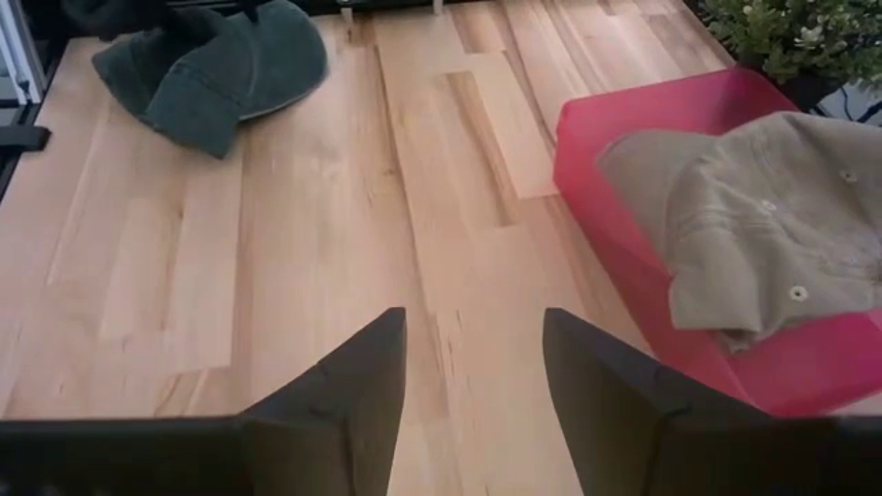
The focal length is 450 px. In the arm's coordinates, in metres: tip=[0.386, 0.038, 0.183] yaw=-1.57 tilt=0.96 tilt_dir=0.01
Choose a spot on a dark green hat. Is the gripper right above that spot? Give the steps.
Dark green hat: pixel (207, 62)
Spot straight below the gripper: (456, 461)
Gap right in the image ≈ -0.211 m
Gap up in the image ≈ 0.298 m
Image right, in the arm's axes = (cos(yaw), sin(yaw)) = (cos(-1.57), sin(-1.57)) = (0.001, -1.000)
Image up, in the arm's axes = (-sin(yaw), cos(yaw)) = (1.000, 0.001)
Move = gap right × image right + gap up × image up = -0.211 × (0.001, -1.000) + 0.298 × (1.000, 0.001) = (0.298, 0.211) m
Target = tip + move = (0.386, 0.038) + (0.298, 0.211) = (0.684, 0.249) m
Length of the move = √(0.298² + 0.211²) = 0.365 m
Lined up (within 0.02 m)? 0.365 ≥ 0.02, so no
